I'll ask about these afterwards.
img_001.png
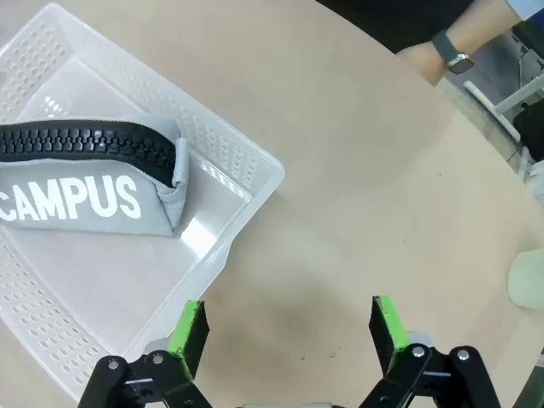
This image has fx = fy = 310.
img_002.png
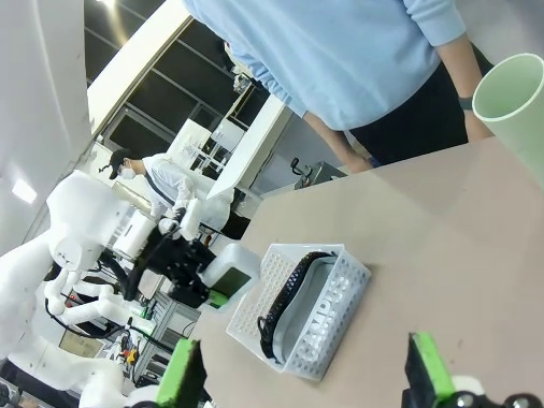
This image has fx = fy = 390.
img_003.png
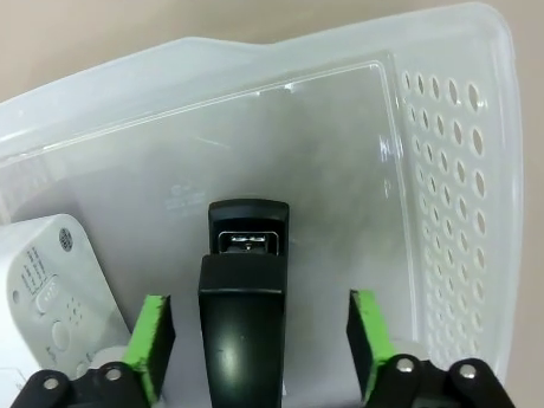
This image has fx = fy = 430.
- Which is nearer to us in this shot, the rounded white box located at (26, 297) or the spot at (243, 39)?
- It looks like the rounded white box located at (26, 297) is nearer.
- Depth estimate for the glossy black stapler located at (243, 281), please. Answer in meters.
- 0.133 m, roughly.
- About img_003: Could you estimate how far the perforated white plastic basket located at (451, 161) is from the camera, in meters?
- It's 0.127 m away.
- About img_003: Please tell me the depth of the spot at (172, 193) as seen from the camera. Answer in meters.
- 0.174 m.
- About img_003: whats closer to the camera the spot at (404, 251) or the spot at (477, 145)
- The nearer one is the spot at (477, 145).
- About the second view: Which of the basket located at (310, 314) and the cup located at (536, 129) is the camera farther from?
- The basket is further away.
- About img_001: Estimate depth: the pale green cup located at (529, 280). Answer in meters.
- Roughly 0.242 m from the viewpoint.
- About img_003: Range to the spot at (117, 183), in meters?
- I'd estimate 0.173 m.
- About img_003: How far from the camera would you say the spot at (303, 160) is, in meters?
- Maybe 0.169 m.
